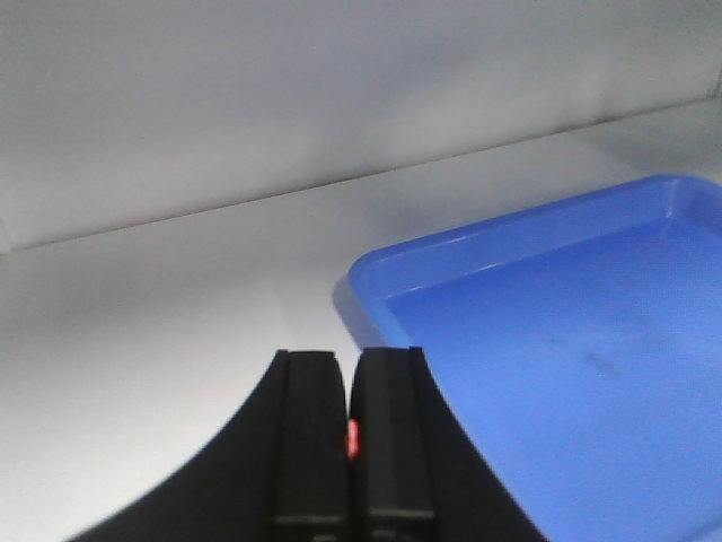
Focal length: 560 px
<question>Please tell me the depth of the grey cabinet floor at <137, 340> as seen from the camera.
(1) 15 in
(2) 24 in</question>
<answer>1</answer>
<question>the depth at point <375, 413>?
(1) 7 in
(2) 1 in
(3) 4 in
(4) 2 in</question>
<answer>3</answer>
<question>Is point <601, 413> or is the red spoon at <352, 438> the farther one from the camera?
(1) the red spoon at <352, 438>
(2) point <601, 413></question>
<answer>2</answer>
<question>From this vantage point, how far off is point <707, 361>?
(1) 13 in
(2) 24 in</question>
<answer>1</answer>
